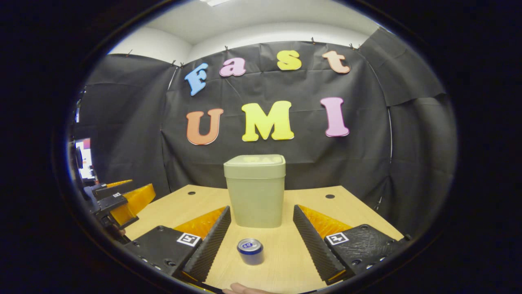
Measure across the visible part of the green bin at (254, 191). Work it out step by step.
True size ~ 17.7 cm
Opposite edges: (228, 191), (284, 191)
Size in the image = 284 - 228 = 56 px
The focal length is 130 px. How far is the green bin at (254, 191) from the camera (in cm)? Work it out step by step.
Distance from the camera = focal length * true size / size in the image = 130 * 17.7 / 56 = 41.1 cm
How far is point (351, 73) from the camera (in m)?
0.62
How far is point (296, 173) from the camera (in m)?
0.81
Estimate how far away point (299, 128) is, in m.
0.80
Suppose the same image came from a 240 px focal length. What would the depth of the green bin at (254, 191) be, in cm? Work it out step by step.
Distance from the camera = focal length * true size / size in the image = 240 * 17.7 / 56 = 75.9 cm
